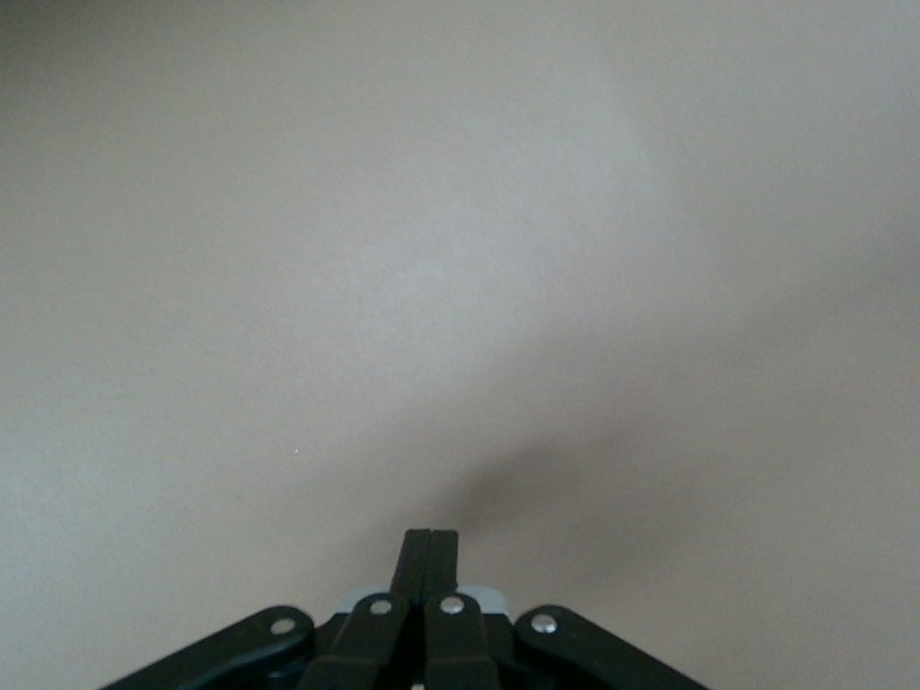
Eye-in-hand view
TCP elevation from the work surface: 0.158 metres
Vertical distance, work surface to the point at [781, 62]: 0.000 metres
